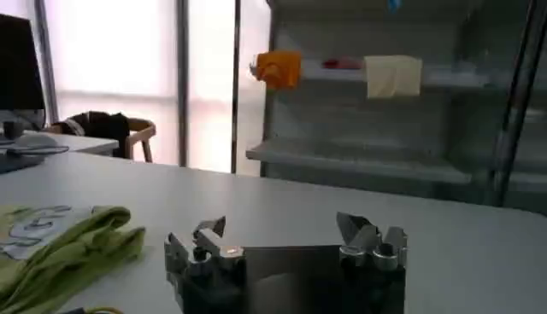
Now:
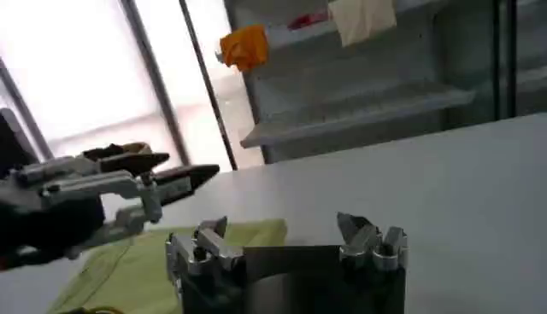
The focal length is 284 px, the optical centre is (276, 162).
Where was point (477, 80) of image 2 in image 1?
[476, 167]
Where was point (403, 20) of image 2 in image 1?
[425, 92]
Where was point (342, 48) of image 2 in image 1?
[366, 98]
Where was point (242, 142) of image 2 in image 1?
[247, 153]
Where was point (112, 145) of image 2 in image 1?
[119, 114]
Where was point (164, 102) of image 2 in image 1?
[182, 91]
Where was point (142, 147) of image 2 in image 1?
[148, 126]
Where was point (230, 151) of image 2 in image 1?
[234, 156]
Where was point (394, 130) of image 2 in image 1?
[388, 187]
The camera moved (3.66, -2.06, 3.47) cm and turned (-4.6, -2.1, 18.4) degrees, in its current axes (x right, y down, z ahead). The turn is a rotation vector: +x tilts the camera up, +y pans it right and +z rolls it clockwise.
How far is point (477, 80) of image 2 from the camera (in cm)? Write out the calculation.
In image 1: (476, 167)
Lens distortion: small
Without the rotation = (476, 167) rotated by (4.6, 2.1, -18.4) degrees = (481, 77)
Shift in x = 481 - 477 = 4 px, too small to triangulate
Depth ~ 104.0 cm
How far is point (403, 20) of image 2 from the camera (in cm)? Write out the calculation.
In image 1: (425, 92)
Lens distortion: small
Without the rotation = (425, 92) rotated by (4.6, 2.1, -18.4) degrees = (408, 18)
Shift in x = 408 - 403 = 5 px, too small to triangulate
Depth ~ 125.9 cm
